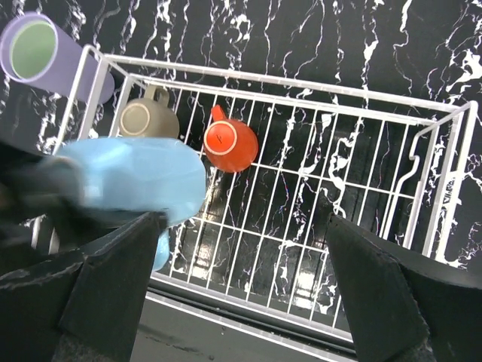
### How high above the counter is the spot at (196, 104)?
About 0.000 m

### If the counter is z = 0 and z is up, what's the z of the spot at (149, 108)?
About 0.096 m

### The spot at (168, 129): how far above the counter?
About 0.069 m

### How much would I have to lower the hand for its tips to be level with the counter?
About 0.261 m

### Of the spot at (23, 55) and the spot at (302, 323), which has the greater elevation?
The spot at (23, 55)

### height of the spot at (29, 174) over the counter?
About 0.254 m

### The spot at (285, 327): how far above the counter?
About 0.036 m

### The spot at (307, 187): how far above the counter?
About 0.000 m

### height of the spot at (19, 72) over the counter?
About 0.113 m

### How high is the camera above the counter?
About 0.407 m

